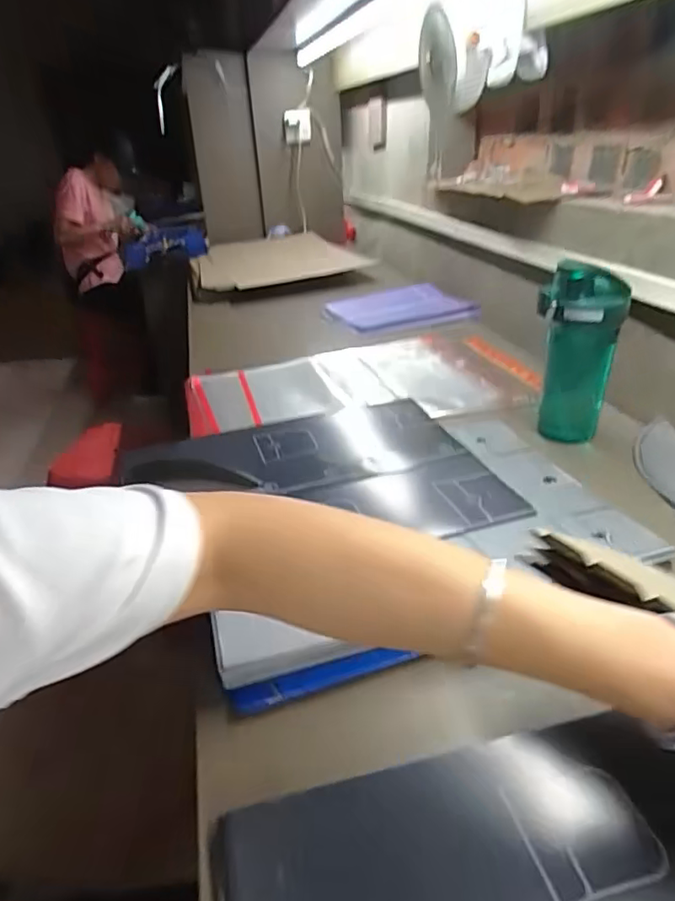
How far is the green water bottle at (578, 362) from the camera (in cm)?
69.4
